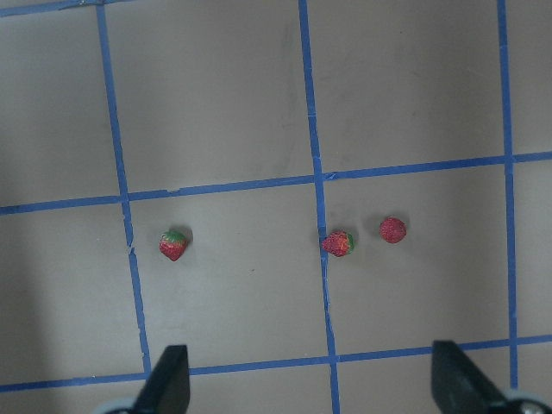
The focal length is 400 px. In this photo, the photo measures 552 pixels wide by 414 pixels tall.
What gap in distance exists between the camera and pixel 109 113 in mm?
486

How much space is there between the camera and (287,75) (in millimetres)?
479

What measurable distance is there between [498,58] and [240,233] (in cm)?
37.5

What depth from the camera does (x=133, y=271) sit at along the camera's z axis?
509 mm

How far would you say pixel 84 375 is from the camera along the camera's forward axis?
52.7cm

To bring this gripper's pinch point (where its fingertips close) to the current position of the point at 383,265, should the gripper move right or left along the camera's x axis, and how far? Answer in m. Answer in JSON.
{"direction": "right", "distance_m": 0.122}

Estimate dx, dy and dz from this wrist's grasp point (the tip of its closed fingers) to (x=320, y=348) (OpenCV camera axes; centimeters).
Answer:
(4.4, 12.4, 36.0)

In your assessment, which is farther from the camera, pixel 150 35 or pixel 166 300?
pixel 166 300

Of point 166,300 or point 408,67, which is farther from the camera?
point 166,300

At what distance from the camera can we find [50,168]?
0.494 metres

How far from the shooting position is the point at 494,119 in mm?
484

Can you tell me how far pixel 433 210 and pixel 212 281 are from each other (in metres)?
0.291

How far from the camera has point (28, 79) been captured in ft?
1.580

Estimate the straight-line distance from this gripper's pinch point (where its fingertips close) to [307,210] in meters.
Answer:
0.344

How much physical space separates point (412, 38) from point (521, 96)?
14.9 cm

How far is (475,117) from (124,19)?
0.436 m

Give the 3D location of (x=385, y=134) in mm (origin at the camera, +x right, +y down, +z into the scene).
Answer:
(131, -89, 487)

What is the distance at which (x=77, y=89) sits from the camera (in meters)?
0.482

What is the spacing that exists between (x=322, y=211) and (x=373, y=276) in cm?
10.6

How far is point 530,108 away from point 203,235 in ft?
1.405

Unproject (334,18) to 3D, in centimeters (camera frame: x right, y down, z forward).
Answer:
(6.7, -22.3, 47.1)

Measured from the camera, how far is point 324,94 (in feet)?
1.580

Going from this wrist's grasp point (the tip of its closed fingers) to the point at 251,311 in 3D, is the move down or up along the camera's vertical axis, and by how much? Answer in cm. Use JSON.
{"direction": "down", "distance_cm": 7.5}

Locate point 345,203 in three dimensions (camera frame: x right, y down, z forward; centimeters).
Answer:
(8.5, -0.7, 49.8)
